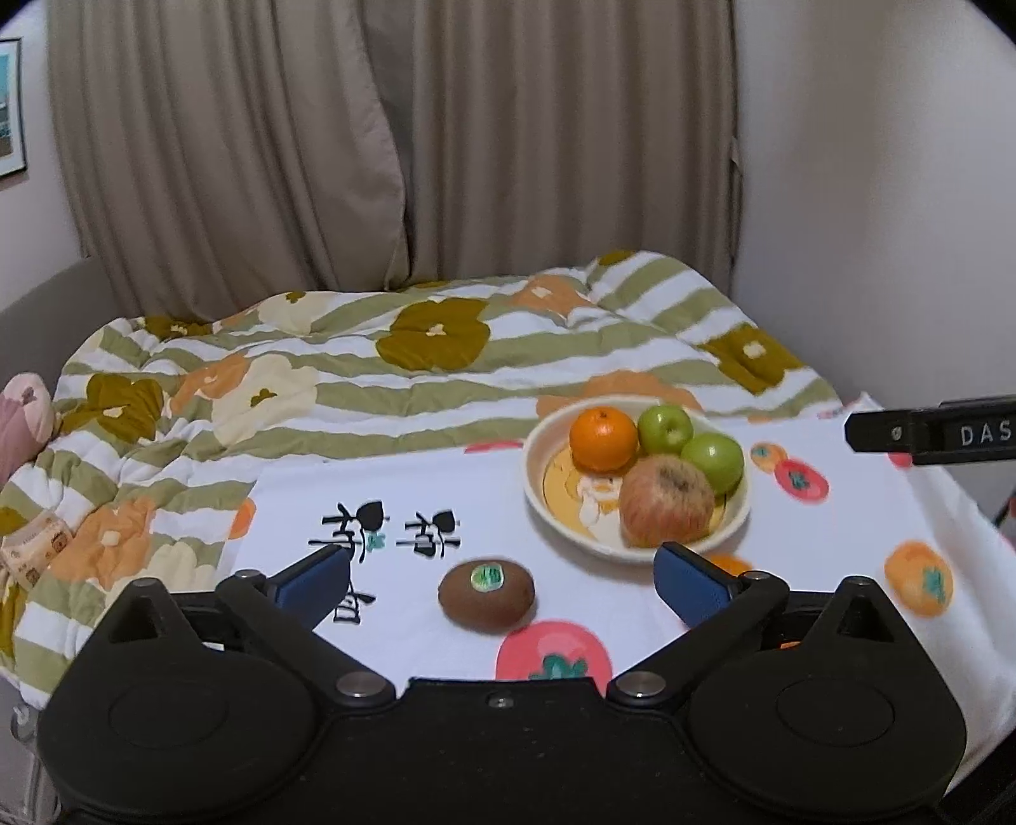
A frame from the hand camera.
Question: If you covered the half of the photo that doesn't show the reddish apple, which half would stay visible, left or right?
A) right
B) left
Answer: A

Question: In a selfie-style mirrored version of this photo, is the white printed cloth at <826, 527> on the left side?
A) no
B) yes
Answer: B

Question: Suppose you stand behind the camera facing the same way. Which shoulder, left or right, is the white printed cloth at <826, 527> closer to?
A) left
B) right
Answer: B

